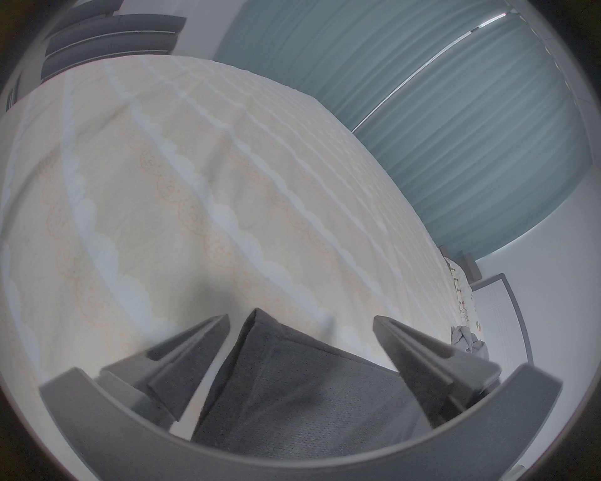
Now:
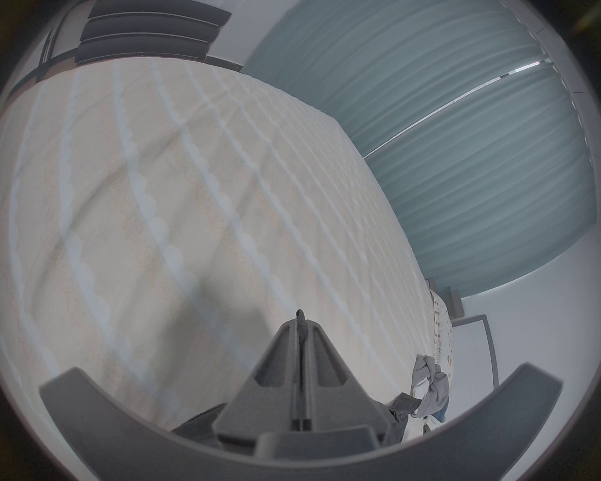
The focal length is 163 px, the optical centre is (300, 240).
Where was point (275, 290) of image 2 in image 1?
[280, 283]
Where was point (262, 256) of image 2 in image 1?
[250, 234]
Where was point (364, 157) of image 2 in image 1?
[352, 131]
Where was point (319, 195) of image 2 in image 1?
[315, 159]
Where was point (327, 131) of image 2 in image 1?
[308, 105]
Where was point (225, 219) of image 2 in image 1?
[184, 186]
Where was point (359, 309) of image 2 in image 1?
[393, 288]
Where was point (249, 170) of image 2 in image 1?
[219, 131]
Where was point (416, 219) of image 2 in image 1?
[417, 187]
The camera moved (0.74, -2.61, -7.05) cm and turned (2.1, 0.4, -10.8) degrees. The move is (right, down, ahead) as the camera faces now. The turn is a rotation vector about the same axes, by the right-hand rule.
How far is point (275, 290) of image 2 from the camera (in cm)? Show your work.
Same point in image 1: (280, 283)
Lens distortion: small
With the camera's turn undone = (280, 283) rotated by (-2.1, -0.4, 10.8) degrees = (270, 285)
Parallax in x = 270 − 275 = -5 px, too small to triangulate
Depth by eye ≈ 18.2 cm
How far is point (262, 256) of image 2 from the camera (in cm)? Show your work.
Same point in image 1: (250, 234)
Lens distortion: small
With the camera's turn undone = (250, 234) rotated by (-2.1, -0.4, 10.8) degrees = (250, 231)
Parallax in y = 231 − 256 = -25 px
Pixels from centre = 231 − 240 = -9 px
Depth = (focal length × move down − pixels from centre × move ahead) ÷ parallax = (163 × (-2.61) − (-9) × (-7.05)) ÷ (-25) = (-425.43 − 63.45) ÷ (-25) = -488.88 ÷ (-25) = 19.6 cm
